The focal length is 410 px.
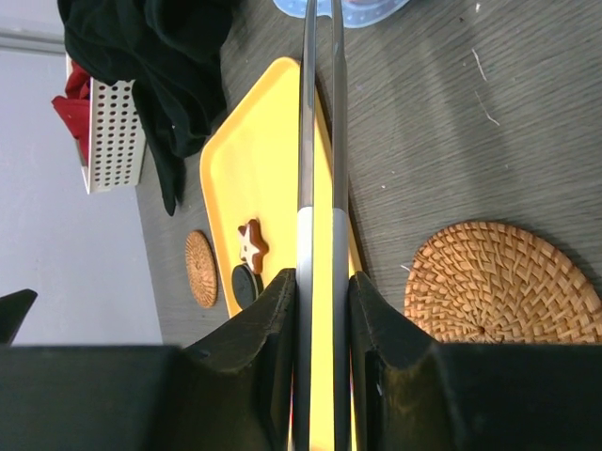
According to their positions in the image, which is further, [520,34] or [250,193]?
[250,193]

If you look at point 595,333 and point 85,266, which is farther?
point 85,266

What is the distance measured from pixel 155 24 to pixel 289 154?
5.36 inches

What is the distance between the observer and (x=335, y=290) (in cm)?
11.7

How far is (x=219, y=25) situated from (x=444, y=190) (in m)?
0.235

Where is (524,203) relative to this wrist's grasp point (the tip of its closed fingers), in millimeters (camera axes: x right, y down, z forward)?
(89, -30, 20)

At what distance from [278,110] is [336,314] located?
0.786 feet

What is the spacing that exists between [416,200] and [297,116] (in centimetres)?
12.4

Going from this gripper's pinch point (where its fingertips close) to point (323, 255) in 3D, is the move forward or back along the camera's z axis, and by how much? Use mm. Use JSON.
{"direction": "back", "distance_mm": 23}

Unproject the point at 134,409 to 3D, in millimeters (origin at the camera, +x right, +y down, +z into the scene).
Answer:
(-14, 15, 35)

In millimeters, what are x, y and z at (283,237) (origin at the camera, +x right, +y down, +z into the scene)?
(-14, 10, 341)

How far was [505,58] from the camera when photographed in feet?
0.554

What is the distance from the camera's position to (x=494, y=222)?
7.07 inches

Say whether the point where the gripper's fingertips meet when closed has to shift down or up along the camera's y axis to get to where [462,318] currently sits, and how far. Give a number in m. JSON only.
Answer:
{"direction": "down", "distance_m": 0.027}

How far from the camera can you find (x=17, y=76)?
31.03 inches

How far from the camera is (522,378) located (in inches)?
1.22

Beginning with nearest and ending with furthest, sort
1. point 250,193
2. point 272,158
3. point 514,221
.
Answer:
1. point 514,221
2. point 272,158
3. point 250,193

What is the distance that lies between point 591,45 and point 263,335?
6.11 inches

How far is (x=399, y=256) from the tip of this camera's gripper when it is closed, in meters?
0.101

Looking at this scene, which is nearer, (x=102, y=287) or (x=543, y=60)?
(x=543, y=60)

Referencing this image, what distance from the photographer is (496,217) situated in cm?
18.1

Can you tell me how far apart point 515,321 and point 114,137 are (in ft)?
2.029

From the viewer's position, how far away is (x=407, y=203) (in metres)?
0.226

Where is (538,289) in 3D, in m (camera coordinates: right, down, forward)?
(0.100, 0.027, 0.163)

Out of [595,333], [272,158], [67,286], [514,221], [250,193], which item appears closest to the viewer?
[595,333]

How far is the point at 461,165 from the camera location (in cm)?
19.4

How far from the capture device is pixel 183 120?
1.373 ft
